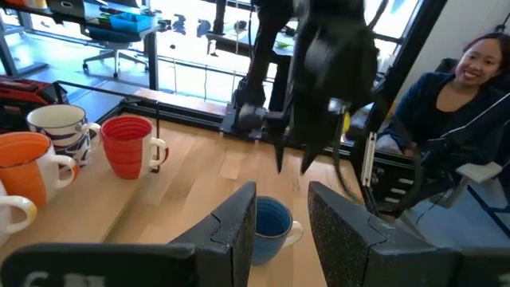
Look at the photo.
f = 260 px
Q: Which half, top or bottom, does the red mug at (x=130, y=142) occupy after the frame is given a three-quarter turn clockwise?
A: bottom
Q: If the gripper pulled the handle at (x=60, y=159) sideways toward itself, which way would the handle slide, left or right, from the camera's view?
A: right
Q: Suppose the red mug at (x=130, y=142) is rotated so it points at the orange mug at (x=30, y=162). Does it then point left or right in the camera's view?
A: left
Q: After spinning the image half a turn, is the handle on the left-hand side?
A: no
Q: If only the gripper can be moved, which way, left or right, should it go in the camera image to line up with the orange mug at (x=30, y=162)?
A: left
